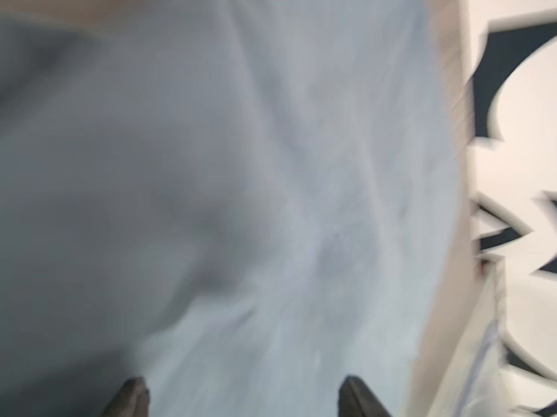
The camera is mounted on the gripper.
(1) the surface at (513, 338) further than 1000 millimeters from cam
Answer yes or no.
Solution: no
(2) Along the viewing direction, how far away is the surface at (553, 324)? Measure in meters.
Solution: about 0.485 meters
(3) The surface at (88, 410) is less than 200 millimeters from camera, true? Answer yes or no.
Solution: yes
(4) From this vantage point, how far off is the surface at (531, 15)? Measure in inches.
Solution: about 13.3 inches
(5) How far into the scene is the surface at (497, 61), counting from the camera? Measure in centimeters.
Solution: about 36.9 centimeters
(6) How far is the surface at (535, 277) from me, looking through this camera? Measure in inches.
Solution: about 18.3 inches
